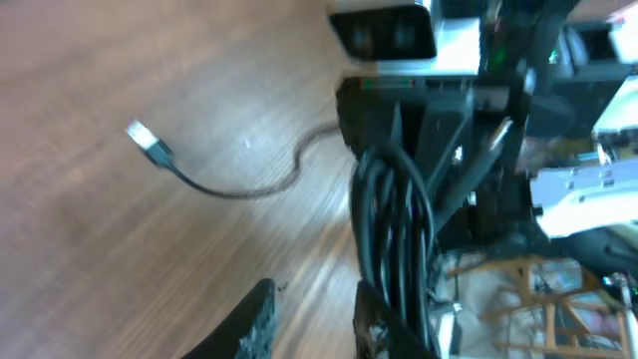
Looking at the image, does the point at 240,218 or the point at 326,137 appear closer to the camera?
the point at 240,218

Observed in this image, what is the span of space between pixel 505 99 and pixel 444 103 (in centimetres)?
3.1

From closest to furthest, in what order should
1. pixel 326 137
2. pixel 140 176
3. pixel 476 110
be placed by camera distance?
pixel 476 110 → pixel 140 176 → pixel 326 137

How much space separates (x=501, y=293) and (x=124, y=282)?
8.403ft

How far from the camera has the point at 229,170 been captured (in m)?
0.32

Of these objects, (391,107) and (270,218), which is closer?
(391,107)

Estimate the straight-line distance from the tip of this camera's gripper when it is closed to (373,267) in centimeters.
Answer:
2.2

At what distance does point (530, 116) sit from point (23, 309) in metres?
0.35

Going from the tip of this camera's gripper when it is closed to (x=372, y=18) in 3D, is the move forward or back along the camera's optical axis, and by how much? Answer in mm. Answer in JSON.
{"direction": "forward", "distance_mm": 31}

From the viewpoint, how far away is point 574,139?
0.803ft

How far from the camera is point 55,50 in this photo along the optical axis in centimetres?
25.5

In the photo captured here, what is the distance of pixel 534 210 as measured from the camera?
0.35 meters

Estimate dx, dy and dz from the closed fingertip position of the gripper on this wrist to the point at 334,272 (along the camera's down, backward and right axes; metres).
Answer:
(0.071, -0.273, 0.018)

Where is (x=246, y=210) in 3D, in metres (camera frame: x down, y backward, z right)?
(0.030, -0.321, -0.072)

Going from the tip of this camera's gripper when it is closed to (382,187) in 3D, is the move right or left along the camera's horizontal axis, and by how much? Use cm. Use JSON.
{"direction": "right", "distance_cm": 2.4}

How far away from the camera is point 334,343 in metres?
0.34

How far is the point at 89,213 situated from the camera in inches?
9.40

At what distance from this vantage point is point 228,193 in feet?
1.03

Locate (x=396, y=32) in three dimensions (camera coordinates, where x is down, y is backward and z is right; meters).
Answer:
(-0.060, -0.131, 0.031)

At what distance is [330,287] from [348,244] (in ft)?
0.19

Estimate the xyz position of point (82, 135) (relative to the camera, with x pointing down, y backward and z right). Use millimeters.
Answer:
(-36, -250, -186)

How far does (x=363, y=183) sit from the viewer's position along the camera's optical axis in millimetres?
118

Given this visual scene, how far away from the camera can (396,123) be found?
16.1cm

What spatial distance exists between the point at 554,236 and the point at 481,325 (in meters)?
2.02

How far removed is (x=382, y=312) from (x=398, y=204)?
0.157 ft

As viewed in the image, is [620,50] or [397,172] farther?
[620,50]

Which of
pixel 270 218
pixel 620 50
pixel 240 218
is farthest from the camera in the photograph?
pixel 270 218
